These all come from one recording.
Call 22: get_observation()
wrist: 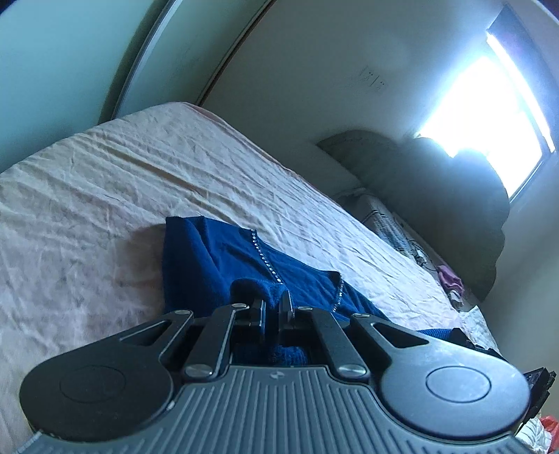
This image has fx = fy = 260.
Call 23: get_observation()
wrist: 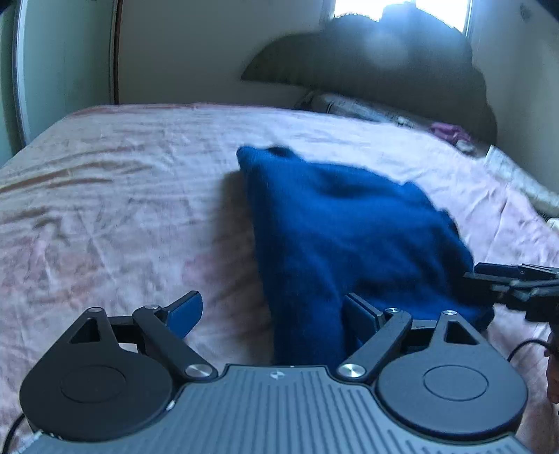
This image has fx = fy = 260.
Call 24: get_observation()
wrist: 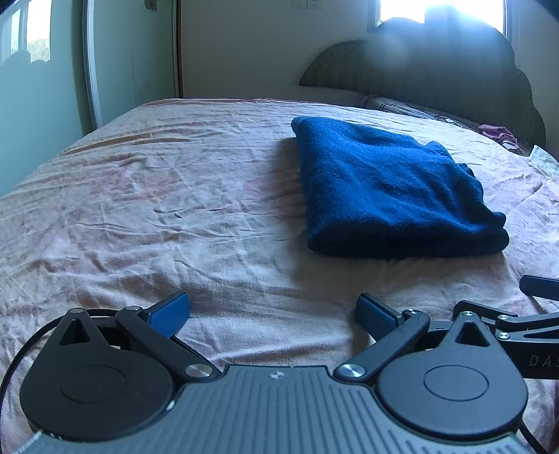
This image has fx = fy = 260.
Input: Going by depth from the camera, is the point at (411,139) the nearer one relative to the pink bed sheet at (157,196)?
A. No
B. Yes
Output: A
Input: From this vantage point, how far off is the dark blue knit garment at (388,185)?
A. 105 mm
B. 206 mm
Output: B
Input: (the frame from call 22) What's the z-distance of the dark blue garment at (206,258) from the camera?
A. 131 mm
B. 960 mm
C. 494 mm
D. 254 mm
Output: D
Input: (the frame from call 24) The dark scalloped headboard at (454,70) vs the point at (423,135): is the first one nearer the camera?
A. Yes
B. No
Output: B
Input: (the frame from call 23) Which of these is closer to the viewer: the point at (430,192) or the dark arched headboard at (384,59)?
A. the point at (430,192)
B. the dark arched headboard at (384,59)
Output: A
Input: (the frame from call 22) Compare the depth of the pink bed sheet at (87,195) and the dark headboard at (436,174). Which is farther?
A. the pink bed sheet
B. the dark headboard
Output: B
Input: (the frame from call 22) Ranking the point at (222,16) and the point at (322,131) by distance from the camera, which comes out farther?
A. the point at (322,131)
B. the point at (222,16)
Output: A
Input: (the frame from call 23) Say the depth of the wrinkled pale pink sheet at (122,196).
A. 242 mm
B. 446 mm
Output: A
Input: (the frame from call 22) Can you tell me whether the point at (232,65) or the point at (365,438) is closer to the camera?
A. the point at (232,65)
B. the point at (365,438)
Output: B
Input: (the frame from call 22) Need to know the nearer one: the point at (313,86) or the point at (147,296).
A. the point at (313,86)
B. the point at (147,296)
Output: B
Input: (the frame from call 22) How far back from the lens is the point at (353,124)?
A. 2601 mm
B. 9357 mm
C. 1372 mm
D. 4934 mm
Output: C
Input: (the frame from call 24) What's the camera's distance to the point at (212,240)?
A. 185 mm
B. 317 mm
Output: A
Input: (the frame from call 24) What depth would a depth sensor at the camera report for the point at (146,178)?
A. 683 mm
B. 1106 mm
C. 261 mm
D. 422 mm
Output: C
